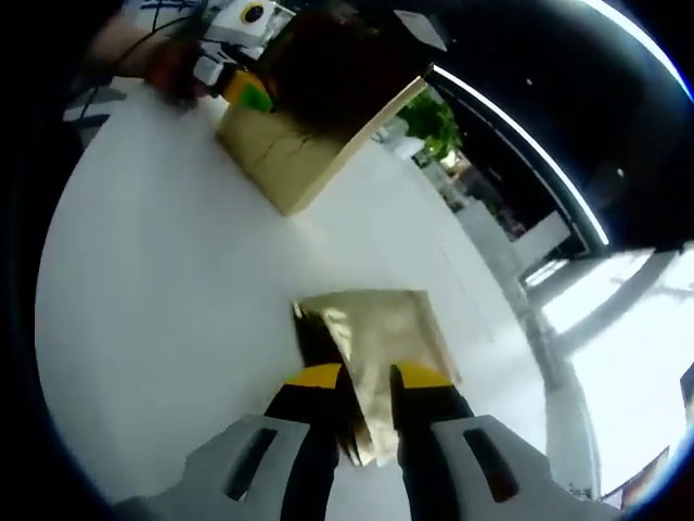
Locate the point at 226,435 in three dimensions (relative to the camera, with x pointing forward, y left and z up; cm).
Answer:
(4.6, 4.3, -5.5)

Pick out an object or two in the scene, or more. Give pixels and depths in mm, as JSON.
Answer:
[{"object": "flat gold foil mask packet", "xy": [380, 327], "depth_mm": 172}]

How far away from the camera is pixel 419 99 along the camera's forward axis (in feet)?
2.298

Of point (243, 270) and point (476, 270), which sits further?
point (476, 270)

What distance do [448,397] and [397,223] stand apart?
332mm

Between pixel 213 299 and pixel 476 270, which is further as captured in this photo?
pixel 476 270

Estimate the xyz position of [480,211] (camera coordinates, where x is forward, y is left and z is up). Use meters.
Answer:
(1.120, -0.631, 0.269)

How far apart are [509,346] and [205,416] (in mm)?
660

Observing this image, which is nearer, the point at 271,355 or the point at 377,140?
the point at 271,355

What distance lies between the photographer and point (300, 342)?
0.448 feet

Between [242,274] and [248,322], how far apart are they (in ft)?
0.108

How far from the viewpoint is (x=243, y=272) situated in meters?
0.134

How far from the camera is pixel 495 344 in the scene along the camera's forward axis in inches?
16.35

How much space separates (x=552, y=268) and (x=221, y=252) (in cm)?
600.9

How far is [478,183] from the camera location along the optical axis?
4.869 meters

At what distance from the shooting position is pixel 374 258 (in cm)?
26.2

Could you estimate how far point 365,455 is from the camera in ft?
0.344

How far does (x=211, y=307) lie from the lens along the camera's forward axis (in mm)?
106
